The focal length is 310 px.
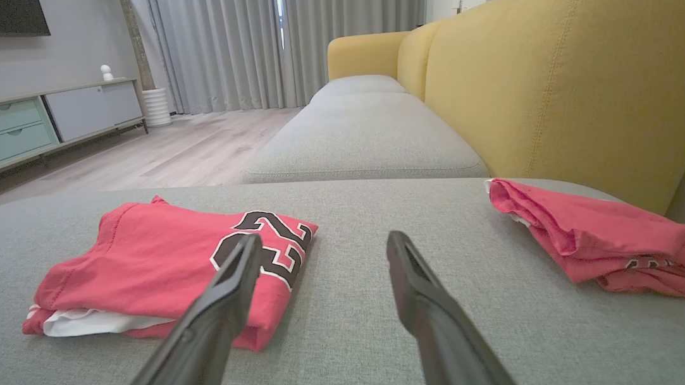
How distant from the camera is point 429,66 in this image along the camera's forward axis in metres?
1.51

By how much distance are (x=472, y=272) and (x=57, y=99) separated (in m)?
2.70

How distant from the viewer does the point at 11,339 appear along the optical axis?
210 mm

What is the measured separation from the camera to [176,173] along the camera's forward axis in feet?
5.74

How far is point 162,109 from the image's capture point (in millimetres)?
3101

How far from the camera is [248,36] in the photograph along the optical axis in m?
3.47

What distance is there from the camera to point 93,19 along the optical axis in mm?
2623

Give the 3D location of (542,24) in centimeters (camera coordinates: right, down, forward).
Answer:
(33.5, -28.2, 55.7)

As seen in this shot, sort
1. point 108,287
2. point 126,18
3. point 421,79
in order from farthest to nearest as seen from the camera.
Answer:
point 126,18
point 421,79
point 108,287

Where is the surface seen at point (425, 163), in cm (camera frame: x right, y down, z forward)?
(16.9, -5.8, 65.4)

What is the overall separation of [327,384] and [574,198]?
0.922ft

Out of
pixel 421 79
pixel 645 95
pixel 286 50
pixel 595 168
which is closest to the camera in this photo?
pixel 645 95

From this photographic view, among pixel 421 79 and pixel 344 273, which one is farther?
pixel 421 79

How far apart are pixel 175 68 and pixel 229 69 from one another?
2.169 feet

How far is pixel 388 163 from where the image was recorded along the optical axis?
25.89 inches

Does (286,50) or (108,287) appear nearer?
(108,287)

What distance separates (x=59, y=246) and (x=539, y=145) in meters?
0.74

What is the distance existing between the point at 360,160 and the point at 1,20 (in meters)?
2.69

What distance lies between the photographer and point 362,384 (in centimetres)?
18.3

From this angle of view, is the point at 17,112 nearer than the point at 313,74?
Yes

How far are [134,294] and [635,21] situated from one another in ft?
2.40

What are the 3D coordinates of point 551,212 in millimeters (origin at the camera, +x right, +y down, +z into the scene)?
(173, 17, 267)

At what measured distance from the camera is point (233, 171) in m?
1.72
